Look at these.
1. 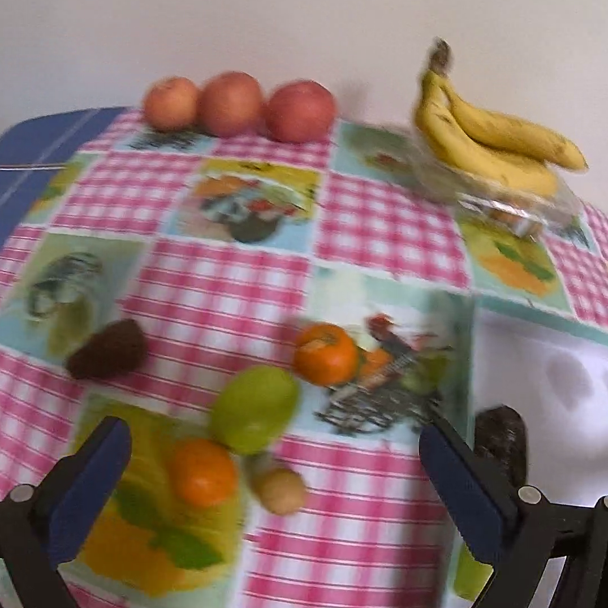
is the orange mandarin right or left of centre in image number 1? left
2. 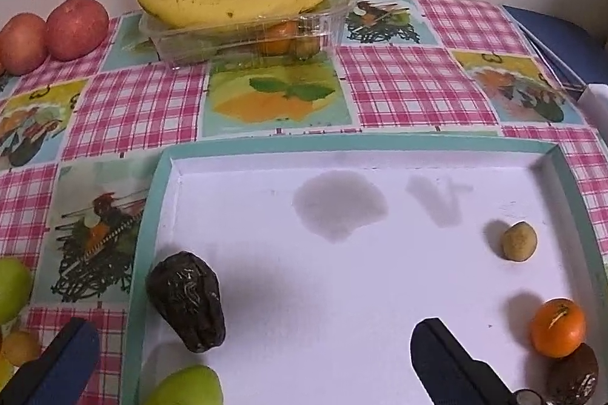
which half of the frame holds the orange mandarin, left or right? right
